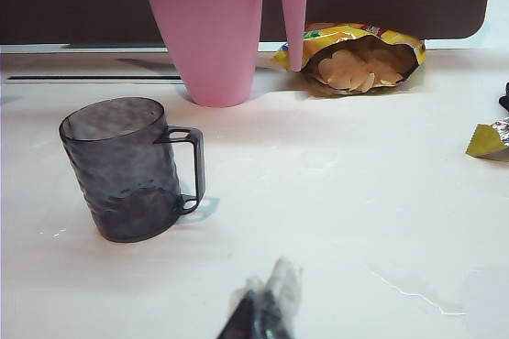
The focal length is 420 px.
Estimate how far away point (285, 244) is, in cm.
33.1
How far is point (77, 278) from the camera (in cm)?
31.1
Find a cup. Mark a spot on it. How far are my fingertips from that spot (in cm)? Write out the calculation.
Where the fingertips would meet: at (259, 299), depth ≈ 9.6 cm
Cup: at (116, 140), depth ≈ 29.7 cm
Forward = object depth − fingertip depth = 29.7 − 9.6 = 20.1 cm
Right of the fingertips ≈ -12.0 cm
Down from the fingertips ≈ -3.5 cm
Distance = √(forward² + right² + down²) = √(20.1² + (-12.0)² + (-3.5)²) = 23.7 cm
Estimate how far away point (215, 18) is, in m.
0.488
